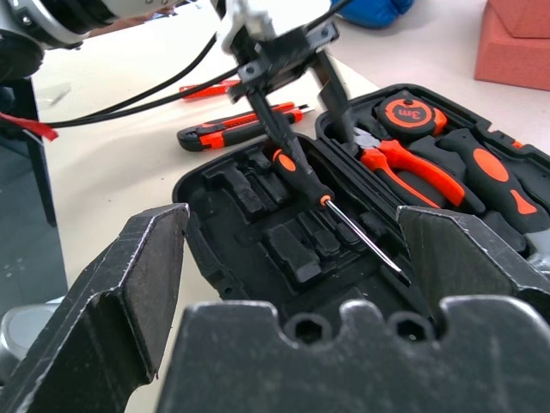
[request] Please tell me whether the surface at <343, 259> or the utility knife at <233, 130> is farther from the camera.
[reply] the utility knife at <233, 130>
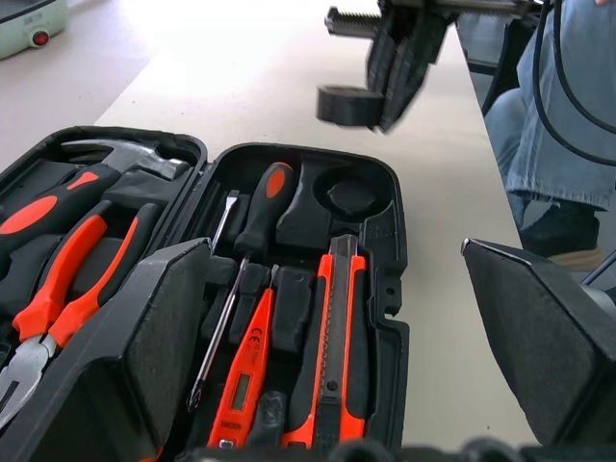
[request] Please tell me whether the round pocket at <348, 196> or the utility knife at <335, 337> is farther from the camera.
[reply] the round pocket
